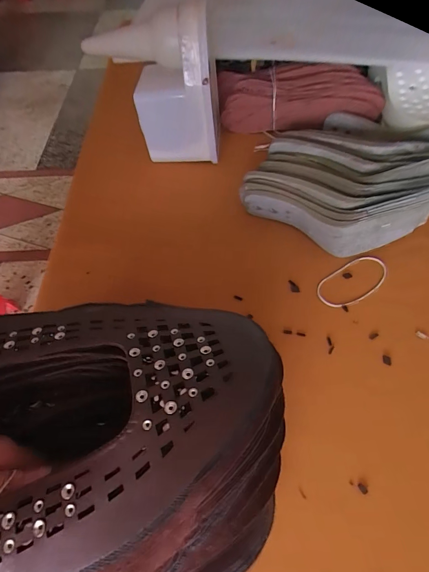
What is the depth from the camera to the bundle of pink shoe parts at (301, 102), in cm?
54.3
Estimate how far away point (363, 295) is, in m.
0.409
